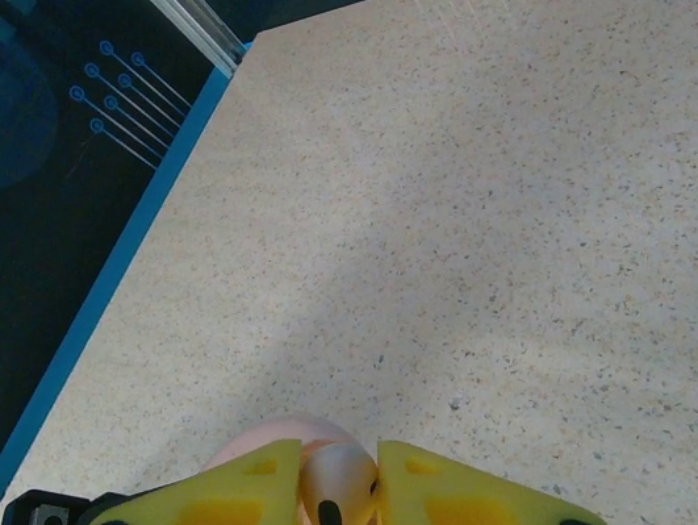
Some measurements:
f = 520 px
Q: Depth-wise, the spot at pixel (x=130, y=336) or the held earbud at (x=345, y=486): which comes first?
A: the held earbud at (x=345, y=486)
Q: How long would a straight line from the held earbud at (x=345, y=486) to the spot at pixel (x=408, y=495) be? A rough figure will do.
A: 19 millimeters
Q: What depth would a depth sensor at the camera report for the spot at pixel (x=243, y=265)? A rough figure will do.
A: 494 millimeters
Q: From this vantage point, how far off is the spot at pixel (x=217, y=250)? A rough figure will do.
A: 530 millimeters
